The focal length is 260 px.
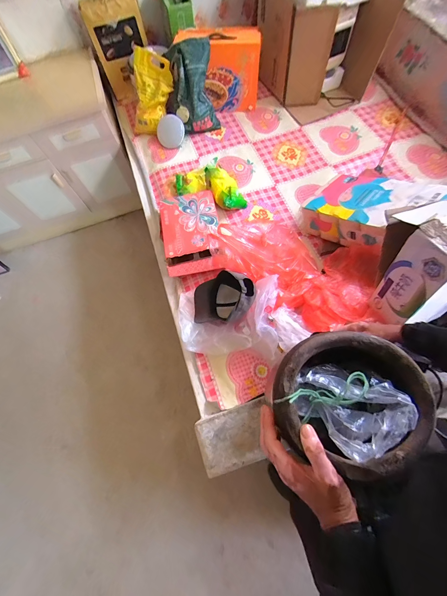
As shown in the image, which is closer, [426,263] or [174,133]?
[426,263]

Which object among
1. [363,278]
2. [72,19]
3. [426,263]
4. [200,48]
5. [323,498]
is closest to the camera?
[323,498]

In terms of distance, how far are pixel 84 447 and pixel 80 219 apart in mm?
1412

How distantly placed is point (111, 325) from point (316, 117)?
1.69 meters

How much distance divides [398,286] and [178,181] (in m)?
1.03

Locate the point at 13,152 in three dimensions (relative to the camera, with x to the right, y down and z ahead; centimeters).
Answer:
(-107.2, -74.1, 132.1)

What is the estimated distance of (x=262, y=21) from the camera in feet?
4.88

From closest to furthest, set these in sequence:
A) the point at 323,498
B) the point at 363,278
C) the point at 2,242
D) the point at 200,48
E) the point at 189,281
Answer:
the point at 323,498
the point at 363,278
the point at 189,281
the point at 200,48
the point at 2,242

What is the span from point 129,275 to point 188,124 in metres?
0.98

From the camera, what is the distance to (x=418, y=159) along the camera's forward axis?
1169 millimetres

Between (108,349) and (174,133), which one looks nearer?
(174,133)

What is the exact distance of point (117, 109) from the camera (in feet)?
5.03

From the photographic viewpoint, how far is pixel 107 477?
1316mm

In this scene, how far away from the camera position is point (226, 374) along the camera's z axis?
0.90 metres

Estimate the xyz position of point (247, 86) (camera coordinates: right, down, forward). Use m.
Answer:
(0.129, -1.116, 1.366)

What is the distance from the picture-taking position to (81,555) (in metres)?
1.22

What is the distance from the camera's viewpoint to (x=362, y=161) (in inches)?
47.79

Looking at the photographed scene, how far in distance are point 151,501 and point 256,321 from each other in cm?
110.3

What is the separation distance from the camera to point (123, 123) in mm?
1515

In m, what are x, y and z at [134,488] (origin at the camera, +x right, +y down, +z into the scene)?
(-0.445, 0.947, 1.289)

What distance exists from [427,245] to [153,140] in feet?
4.55

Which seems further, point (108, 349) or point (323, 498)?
point (108, 349)

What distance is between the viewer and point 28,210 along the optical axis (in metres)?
1.60
